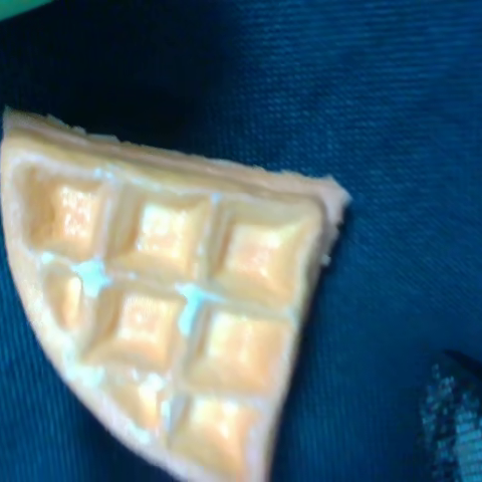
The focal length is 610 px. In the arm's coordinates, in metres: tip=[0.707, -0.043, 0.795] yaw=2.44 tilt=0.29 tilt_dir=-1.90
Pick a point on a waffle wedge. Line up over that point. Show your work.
Waffle wedge: pixel (167, 332)
Spot straight below the gripper: (191, 357)
Offset right in the picture ~ -0.006 m
Offset up in the picture ~ 0.005 m
Picture right, in the arm's axes = (cos(yaw), sin(yaw)) = (cos(2.44), sin(2.44)) = (-0.764, 0.645)
Picture up, in the arm's axes = (-sin(yaw), cos(yaw)) = (-0.645, -0.764)
Move = offset right * picture right + offset up * picture up = -0.006 * (-0.764, 0.645) + 0.005 * (-0.645, -0.764) = (0.001, -0.008) m
New position = tip + move = (0.707, -0.043) + (0.001, -0.008) = (0.708, -0.051) m
Distance to move = sqrt(0.001**2 + (-0.008)**2) = 0.008 m
Lined up to begin with (within 0.02 m)? 0.008 < 0.02, so yes
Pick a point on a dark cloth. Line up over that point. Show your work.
Dark cloth: pixel (413, 132)
Spot straight below the gripper: (191, 357)
Offset right in the picture ~ 0.056 m
Offset up in the picture ~ 0.054 m
Picture right, in the arm's axes = (cos(yaw), sin(yaw)) = (cos(2.44), sin(2.44)) = (-0.764, 0.645)
Picture up, in the arm's axes = (-sin(yaw), cos(yaw)) = (-0.645, -0.764)
Move = offset right * picture right + offset up * picture up = 0.056 * (-0.764, 0.645) + 0.054 * (-0.645, -0.764) = (-0.078, -0.005) m
New position = tip + move = (0.707, -0.043) + (-0.078, -0.005) = (0.629, -0.048) m
Distance to move = sqrt((-0.078)**2 + (-0.005)**2) = 0.078 m
Lined up to begin with (within 0.02 m)? 0.078 >= 0.02, so no
